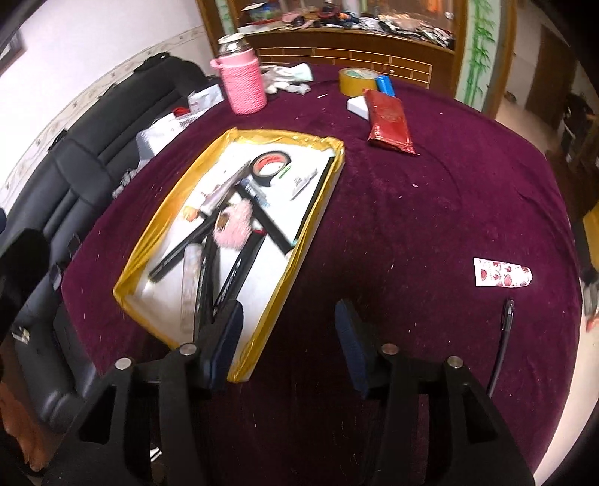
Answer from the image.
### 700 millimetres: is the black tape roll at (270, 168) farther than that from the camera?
no

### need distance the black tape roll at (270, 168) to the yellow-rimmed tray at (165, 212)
around 154 millimetres

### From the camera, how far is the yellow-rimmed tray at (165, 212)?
around 267 millimetres

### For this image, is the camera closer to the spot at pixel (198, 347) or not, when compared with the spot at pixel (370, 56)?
yes

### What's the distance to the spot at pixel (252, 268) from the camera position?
around 242 millimetres

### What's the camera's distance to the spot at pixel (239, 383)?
around 191 millimetres

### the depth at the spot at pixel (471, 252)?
around 221 millimetres

